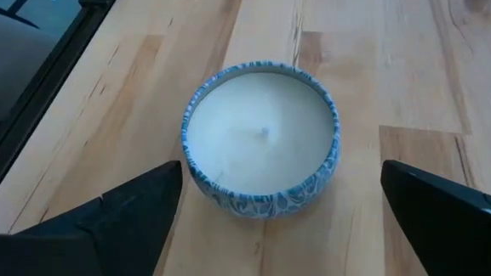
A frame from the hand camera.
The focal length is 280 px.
Question: In the real world, how wide is the blue-patterned tealight cup? Use millimeters.
Answer: 57 millimetres

